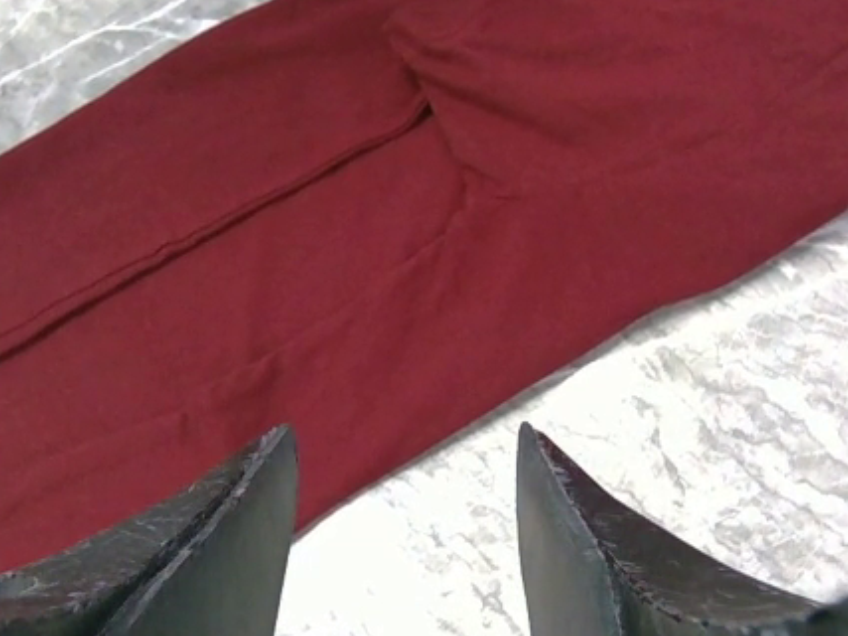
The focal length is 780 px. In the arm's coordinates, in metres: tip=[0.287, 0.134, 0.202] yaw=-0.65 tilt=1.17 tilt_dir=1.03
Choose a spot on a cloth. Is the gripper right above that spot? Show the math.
Cloth: pixel (523, 128)
Where the gripper would land: (530, 520)
Error right in the picture ≈ 0.003 m
Error up in the picture ≈ 0.179 m
Picture right, in the arm's axes = (cos(yaw), sin(yaw)) = (cos(-0.65), sin(-0.65)) = (0.796, -0.605)
Picture up, in the arm's axes = (-sin(yaw), cos(yaw)) = (0.605, 0.796)
Move = error right * picture right + error up * picture up = 0.003 * (0.796, -0.605) + 0.179 * (0.605, 0.796) = (0.111, 0.141) m
New position = tip + move = (0.287, 0.134) + (0.111, 0.141) = (0.398, 0.275) m
Length of the move = sqrt(0.111^2 + 0.141^2) = 0.179 m
Lined up (within 0.02 m)? 0.179 >= 0.02, so no
